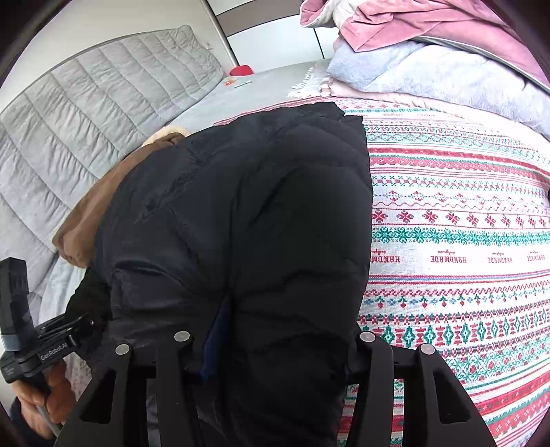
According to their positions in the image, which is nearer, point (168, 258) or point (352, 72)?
point (168, 258)

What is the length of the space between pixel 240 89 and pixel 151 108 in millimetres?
451

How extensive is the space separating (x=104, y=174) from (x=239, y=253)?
29.13 inches

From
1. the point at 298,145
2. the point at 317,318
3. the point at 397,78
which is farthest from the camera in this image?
the point at 397,78

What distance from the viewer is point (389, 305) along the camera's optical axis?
0.133 metres

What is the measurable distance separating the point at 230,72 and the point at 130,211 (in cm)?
199.9

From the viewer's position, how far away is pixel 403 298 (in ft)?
0.432

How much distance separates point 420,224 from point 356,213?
0.281ft

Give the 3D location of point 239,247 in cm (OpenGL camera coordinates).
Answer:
(-2.2, -0.6, -12.9)

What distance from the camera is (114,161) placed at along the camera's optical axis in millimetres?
565

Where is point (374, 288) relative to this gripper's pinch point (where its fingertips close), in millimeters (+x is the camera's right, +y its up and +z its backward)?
(73, -1, -16)

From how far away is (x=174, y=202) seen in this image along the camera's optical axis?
0.487 feet

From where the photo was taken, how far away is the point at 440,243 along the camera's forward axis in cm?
14.4

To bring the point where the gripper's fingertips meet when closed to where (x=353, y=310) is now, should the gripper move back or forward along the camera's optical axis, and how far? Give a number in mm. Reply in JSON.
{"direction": "back", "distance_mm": 30}

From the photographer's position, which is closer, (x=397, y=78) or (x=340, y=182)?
(x=340, y=182)

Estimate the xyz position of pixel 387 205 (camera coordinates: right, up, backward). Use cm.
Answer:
(11.0, 3.3, -18.8)

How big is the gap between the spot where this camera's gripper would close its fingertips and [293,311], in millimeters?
32

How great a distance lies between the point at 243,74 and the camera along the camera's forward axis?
151.9cm

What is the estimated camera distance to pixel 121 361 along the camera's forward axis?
52mm

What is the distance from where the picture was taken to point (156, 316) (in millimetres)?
112

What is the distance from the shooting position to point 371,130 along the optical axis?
0.282 m

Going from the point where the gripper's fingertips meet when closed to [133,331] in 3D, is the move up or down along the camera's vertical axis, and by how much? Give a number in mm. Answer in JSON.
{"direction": "down", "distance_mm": 26}

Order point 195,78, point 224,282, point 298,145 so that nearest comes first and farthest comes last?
point 224,282 → point 298,145 → point 195,78

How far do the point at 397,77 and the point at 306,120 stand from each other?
0.269 meters

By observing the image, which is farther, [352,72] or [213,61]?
[213,61]

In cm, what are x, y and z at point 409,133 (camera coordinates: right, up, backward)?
(20.6, 16.3, -25.2)

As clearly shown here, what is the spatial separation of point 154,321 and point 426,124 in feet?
1.484
